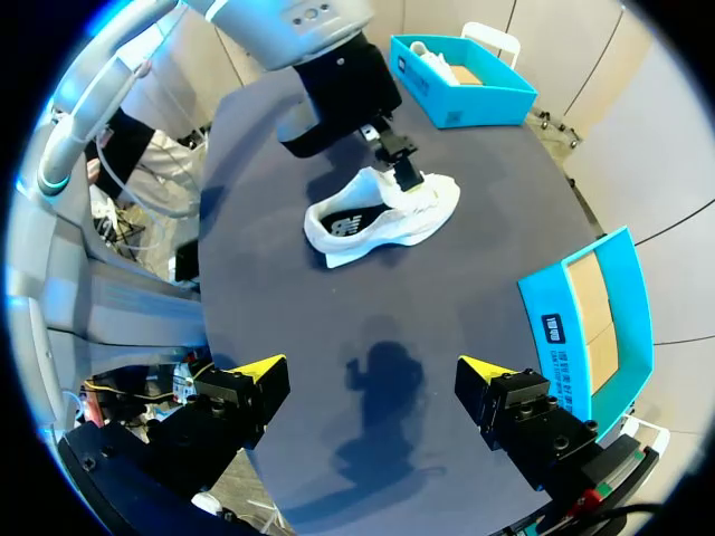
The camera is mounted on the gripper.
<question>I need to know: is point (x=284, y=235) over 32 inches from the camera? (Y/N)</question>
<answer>N.</answer>
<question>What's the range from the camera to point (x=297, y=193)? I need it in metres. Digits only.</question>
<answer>0.463</answer>
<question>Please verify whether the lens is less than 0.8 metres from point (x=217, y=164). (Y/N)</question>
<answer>Y.</answer>
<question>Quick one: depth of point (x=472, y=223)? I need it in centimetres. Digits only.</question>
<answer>43.4</answer>
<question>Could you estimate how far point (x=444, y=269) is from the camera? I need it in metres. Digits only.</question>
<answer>0.416</answer>
